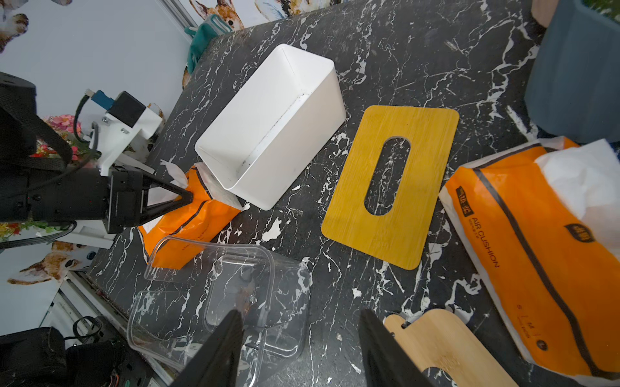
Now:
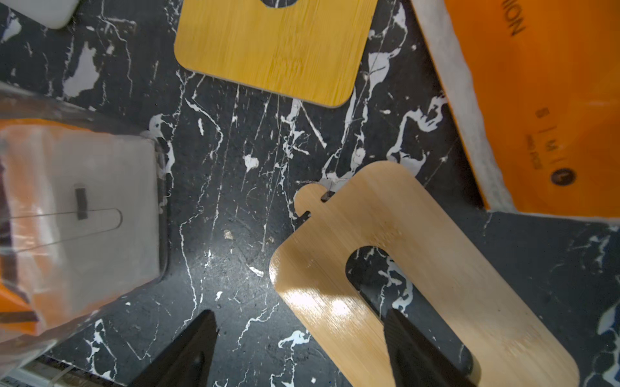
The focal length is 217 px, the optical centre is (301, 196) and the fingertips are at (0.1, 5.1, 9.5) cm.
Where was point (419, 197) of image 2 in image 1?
[470, 340]
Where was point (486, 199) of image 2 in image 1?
[519, 350]
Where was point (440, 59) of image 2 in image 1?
[471, 256]
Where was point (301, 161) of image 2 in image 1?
[388, 298]
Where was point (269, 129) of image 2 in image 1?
[368, 275]
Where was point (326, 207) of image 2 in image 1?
[404, 332]
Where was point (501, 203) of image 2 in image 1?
[527, 355]
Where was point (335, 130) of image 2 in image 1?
[409, 283]
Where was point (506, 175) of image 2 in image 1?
[520, 336]
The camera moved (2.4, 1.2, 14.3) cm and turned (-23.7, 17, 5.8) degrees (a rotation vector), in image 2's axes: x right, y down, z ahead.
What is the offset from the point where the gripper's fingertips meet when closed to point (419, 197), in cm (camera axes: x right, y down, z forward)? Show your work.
In image 1: (470, 340)
Lens distortion: small
With the camera's turn undone = (470, 340) rotated by (23.7, -17, -5.8) degrees = (375, 212)
Shift in x = 375 − 419 = -44 px
Pixels from centre = 375 − 301 = 74 px
Depth = (focal length × move right − pixels from centre × move ahead) ÷ shift = (217 × 2.4 − 74 × 14.3) ÷ (-44) = (520.8 − 1058.2) ÷ (-44) = -537.4 ÷ (-44) = 12.2 cm
Right of the camera = (x − centre x) × depth ÷ focal length = (419 − 301) × 12.2 ÷ 217 = 6.6 cm
Down from the camera = (y − centre y) × depth ÷ focal length = (197 − 196) × 12.2 ÷ 217 = 0.1 cm
Offset = (right, down, depth) − fingertips = (6.6, 0.1, 12.2) − (0.1, 5.1, 9.5) = (6.5, -5.0, 2.7) cm
If I closed now, would that point be between the fingertips? no
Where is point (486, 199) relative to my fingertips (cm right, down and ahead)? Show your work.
In image 1: (519, 350)
Lens distortion: small
With the camera's turn undone = (519, 350) rotated by (23.7, -17, -5.8) degrees = (404, 213)
Shift in x = 404 − 486 = -82 px
Pixels from centre = 404 − 301 = 103 px
Depth = (focal length × move right − pixels from centre × move ahead) ÷ shift = (217 × 2.4 − 103 × 14.3) ÷ (-82) = (520.8 − 1472.9) ÷ (-82) = -952.1 ÷ (-82) = 11.6 cm
Right of the camera = (x − centre x) × depth ÷ focal length = (486 − 301) × 11.6 ÷ 217 = 9.9 cm
Down from the camera = (y − centre y) × depth ÷ focal length = (199 − 196) × 11.6 ÷ 217 = 0.2 cm
Offset = (right, down, depth) − fingertips = (9.9, 0.2, 11.6) − (0.1, 5.1, 9.5) = (9.8, -4.9, 2.1) cm
If I closed now, would that point be between the fingertips? no
